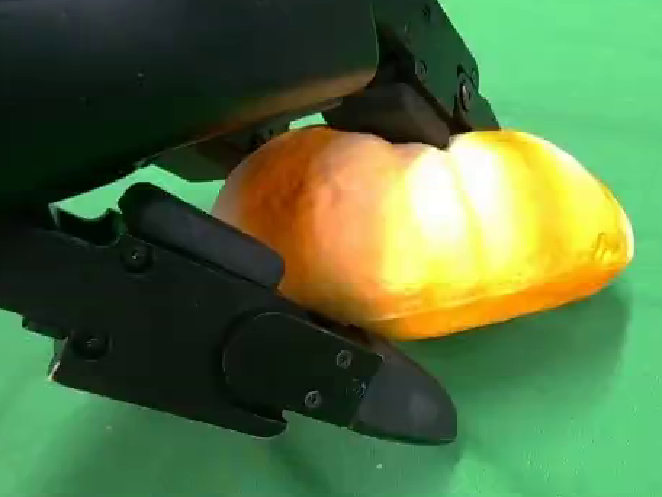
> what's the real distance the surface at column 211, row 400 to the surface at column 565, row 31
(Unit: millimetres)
276 mm
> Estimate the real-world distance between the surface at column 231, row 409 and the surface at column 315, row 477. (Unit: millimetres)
58 mm
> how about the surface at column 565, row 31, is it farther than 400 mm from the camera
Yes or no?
no
